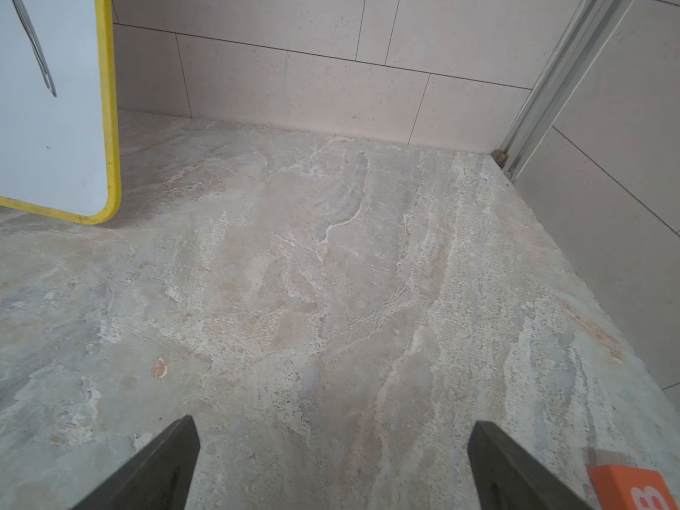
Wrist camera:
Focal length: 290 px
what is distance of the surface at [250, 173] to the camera 30.5 cm
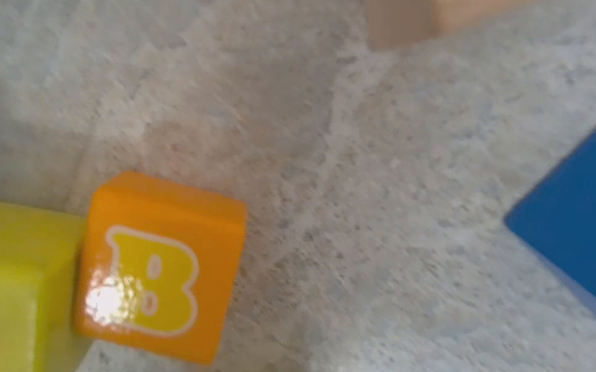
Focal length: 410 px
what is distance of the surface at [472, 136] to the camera 8.8 cm
